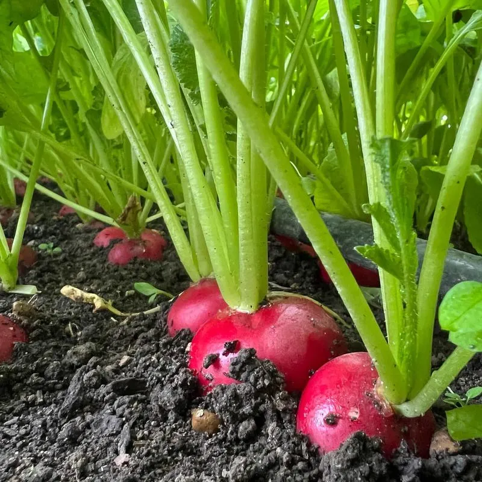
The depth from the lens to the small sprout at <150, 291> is 23 centimeters.
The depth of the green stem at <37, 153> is 26 centimeters.
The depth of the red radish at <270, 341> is 18 centimeters.
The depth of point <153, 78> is 21 centimeters.
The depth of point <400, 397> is 16 centimeters.
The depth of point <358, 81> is 17 centimeters.
